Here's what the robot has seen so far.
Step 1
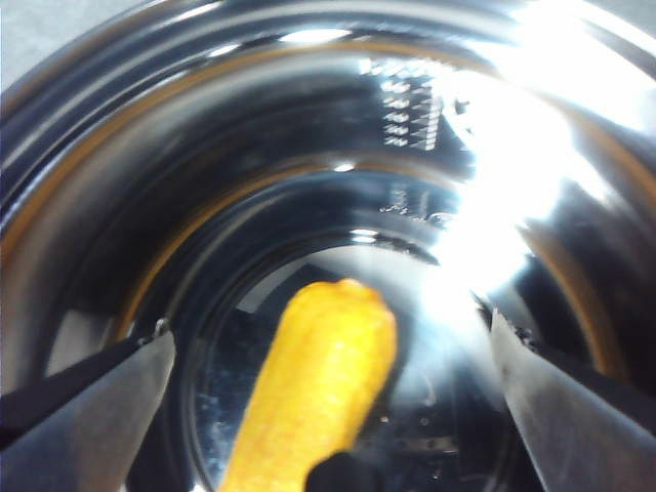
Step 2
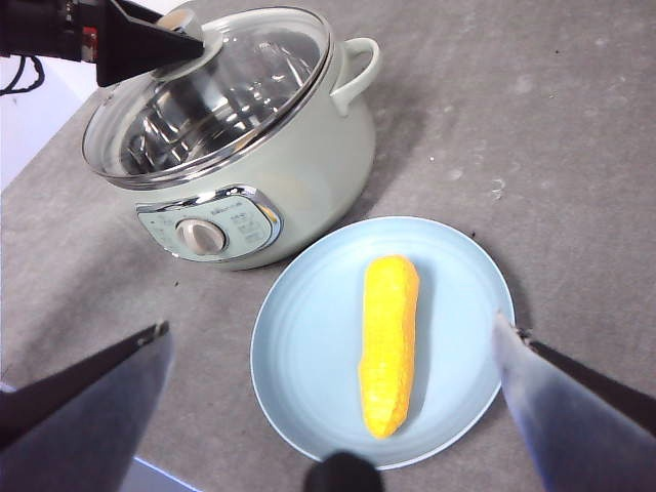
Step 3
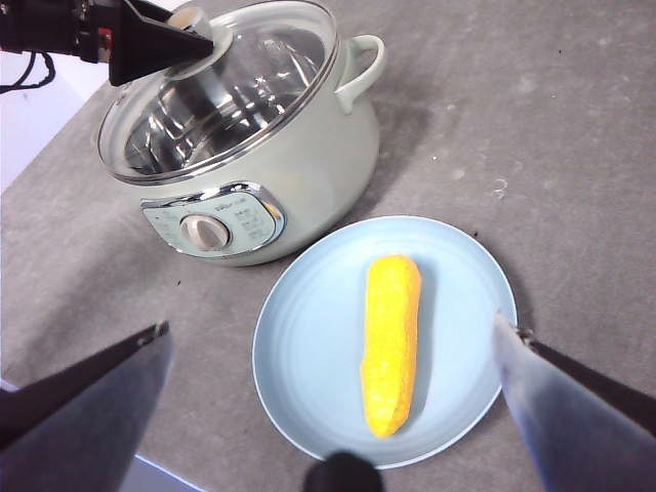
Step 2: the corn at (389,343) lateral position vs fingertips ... 3.6 centimetres right
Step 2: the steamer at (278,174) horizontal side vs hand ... left
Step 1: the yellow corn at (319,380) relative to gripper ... 0.5 centimetres left, 1.8 centimetres down, 0.2 centimetres forward
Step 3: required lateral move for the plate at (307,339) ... left
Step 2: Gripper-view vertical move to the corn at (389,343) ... down
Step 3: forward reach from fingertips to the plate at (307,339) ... 20.8 centimetres
